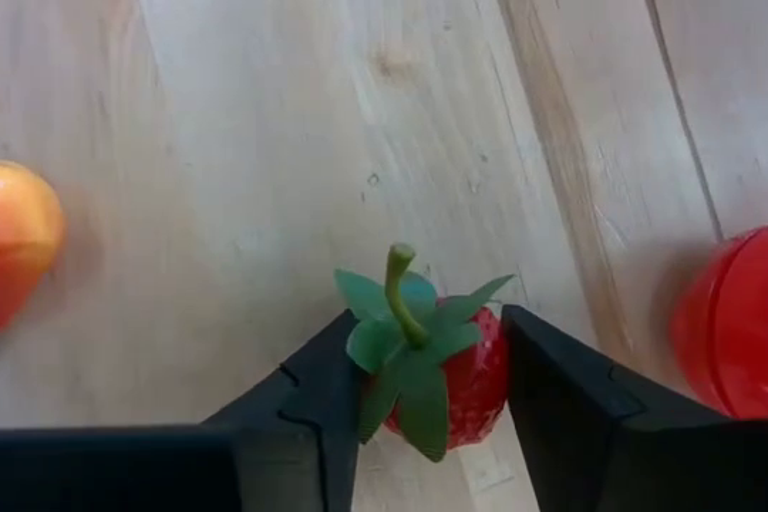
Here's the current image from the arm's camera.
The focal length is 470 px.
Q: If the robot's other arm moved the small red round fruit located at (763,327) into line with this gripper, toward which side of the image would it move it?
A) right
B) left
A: B
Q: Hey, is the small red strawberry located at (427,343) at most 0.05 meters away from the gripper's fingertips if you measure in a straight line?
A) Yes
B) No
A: A
